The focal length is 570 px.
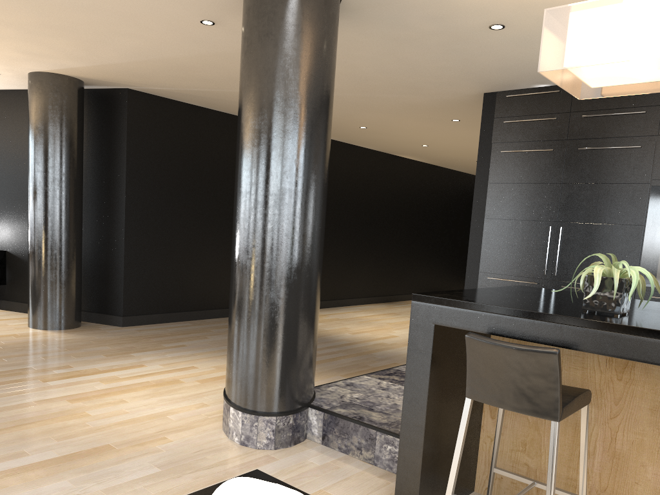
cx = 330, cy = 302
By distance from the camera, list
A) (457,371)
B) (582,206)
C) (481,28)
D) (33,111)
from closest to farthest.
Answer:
(457,371) → (481,28) → (582,206) → (33,111)

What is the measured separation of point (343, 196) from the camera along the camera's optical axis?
9.47 metres

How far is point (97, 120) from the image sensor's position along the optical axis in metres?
6.58

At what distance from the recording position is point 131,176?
6.59 meters

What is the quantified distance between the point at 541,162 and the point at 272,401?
3463 mm

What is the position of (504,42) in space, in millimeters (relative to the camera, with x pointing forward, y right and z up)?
(4087, 1252, 1866)

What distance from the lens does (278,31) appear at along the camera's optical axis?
3.09 meters

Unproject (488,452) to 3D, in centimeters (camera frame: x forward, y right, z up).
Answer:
(295, 82, -78)

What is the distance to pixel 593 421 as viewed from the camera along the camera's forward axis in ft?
8.54

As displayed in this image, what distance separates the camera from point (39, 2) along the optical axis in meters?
3.95

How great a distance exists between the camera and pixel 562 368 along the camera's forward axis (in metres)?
2.68

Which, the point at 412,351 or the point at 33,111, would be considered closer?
the point at 412,351

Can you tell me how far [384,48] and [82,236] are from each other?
406 centimetres

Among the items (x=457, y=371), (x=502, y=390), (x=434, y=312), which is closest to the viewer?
(x=502, y=390)

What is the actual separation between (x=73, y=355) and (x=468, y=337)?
4.23 meters

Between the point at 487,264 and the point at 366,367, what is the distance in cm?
156

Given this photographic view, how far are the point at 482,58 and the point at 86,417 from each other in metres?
3.94

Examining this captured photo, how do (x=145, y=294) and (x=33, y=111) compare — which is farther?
(x=145, y=294)

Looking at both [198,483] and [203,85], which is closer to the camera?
[198,483]

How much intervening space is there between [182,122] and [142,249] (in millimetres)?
1648

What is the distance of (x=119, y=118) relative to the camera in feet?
21.3

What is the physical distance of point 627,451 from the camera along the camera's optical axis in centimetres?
252

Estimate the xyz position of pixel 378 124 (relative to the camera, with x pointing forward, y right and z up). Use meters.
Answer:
(7.54, 0.64, 2.36)
